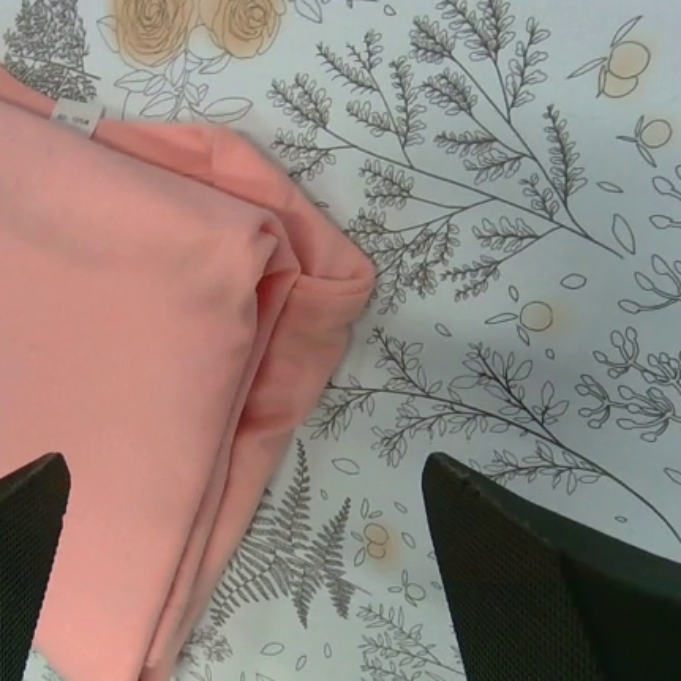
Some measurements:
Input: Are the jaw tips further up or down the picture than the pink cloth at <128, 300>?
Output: Down.
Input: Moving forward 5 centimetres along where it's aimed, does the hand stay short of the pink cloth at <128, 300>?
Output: Yes.
